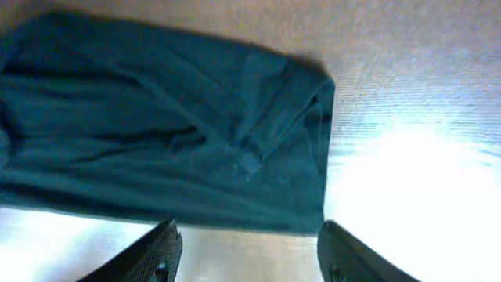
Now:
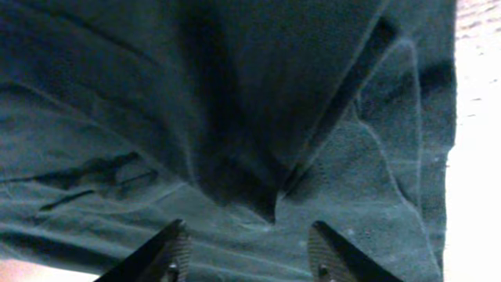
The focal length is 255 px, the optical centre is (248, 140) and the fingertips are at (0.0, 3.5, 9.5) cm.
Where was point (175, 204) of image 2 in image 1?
[198, 162]
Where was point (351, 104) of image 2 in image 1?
[301, 122]
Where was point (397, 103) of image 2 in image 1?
[314, 124]
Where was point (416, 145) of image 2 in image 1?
[318, 141]
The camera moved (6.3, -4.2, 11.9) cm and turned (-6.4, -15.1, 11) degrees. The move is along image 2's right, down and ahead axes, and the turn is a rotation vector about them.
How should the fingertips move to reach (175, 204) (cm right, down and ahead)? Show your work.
Match in image 1: (198, 162)
Lens distortion: small
With the camera's turn undone = (198, 162) rotated by (6.4, 15.1, -11) degrees = (268, 136)
Parallax in x = 268 − 175 = 93 px
Pixels from centre = 268 − 248 = 20 px
Depth = (focal length × move right − pixels from centre × move ahead) ÷ parallax = (255 × 6.3 − 20 × 11.9) ÷ 93 = (1606.5 − 238) ÷ 93 = 1368.5 ÷ 93 = 14.7 cm
Right of the camera = (x − centre x) × depth ÷ focal length = (175 − 248) × 14.7 ÷ 255 = -4.2 cm
Down from the camera = (y − centre y) × depth ÷ focal length = (204 − 140) × 14.7 ÷ 255 = 3.7 cm
Offset = (right, down, depth) − fingertips = (-4.2, 3.7, 14.7) − (0.0, 3.5, 9.5) = (-4.2, 0.2, 5.2) cm
Between the fingers? no
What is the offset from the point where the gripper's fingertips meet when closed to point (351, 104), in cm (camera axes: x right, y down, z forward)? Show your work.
Match in image 1: (301, 122)
Lens distortion: small
With the camera's turn undone = (301, 122) rotated by (6.4, 15.1, -11) degrees = (370, 72)
Parallax in y = 72 − 104 = -32 px
Pixels from centre = 72 − 140 = -68 px
Depth = (focal length × move down − pixels from centre × move ahead) ÷ parallax = (255 × (-4.2) − (-68) × 11.9) ÷ (-32) = (-1071 − (-809.2)) ÷ (-32) = -261.8 ÷ (-32) = 8.2 cm
Right of the camera = (x − centre x) × depth ÷ focal length = (351 − 248) × 8.2 ÷ 255 = 3.3 cm
Down from the camera = (y − centre y) × depth ÷ focal length = (104 − 140) × 8.2 ÷ 255 = -1.2 cm
Offset = (right, down, depth) − fingertips = (3.3, -1.2, 8.2) − (0.0, 3.5, 9.5) = (3.3, -4.7, -1.3) cm
Between the fingers? no
